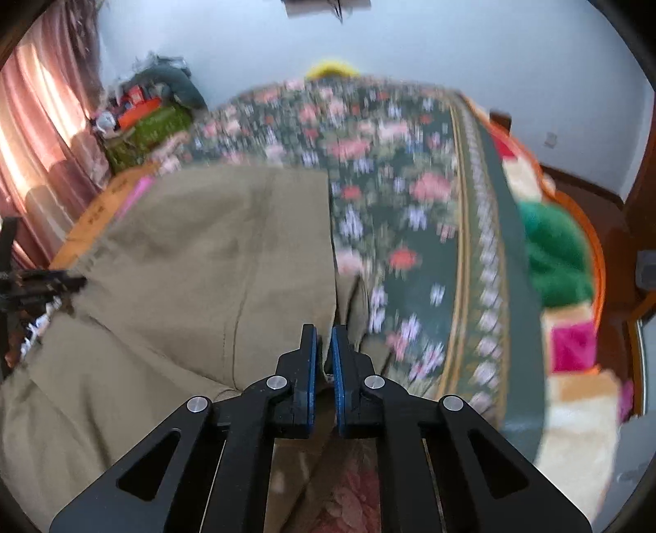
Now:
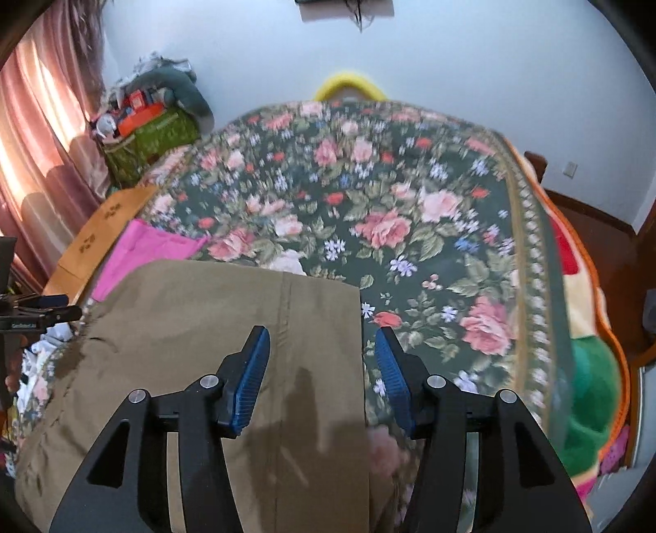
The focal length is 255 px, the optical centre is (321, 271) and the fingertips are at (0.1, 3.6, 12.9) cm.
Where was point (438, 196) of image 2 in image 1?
[394, 127]
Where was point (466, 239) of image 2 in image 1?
[414, 148]
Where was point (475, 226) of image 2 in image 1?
[422, 141]
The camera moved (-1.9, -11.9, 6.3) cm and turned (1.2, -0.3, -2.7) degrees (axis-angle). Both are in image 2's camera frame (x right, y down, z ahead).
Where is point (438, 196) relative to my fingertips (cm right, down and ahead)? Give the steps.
Same point in image 1: (394, 127)
Lens distortion: too large to triangulate
Depth ≈ 27.9 cm
Right of the camera ≈ 14.4 cm
Down from the camera ≈ -9.2 cm
From the fingertips = (right, down, depth) - fingertips = (14.4, -9.2, 27.9) - (0.1, 3.6, 12.9) = (14.3, -12.8, 15.0) cm
Is that point where the fingertips would close? no
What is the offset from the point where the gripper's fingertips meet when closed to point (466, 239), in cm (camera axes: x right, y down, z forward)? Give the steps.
Same point in image 1: (414, 148)
Lens distortion: too large to triangulate
Depth ≈ 23.3 cm
Right of the camera ≈ 15.2 cm
Down from the camera ≈ -3.3 cm
From the fingertips = (right, down, depth) - fingertips = (15.2, -3.3, 23.3) - (0.1, 3.6, 12.9) = (15.1, -6.9, 10.4) cm
Is that point where the fingertips would close? no
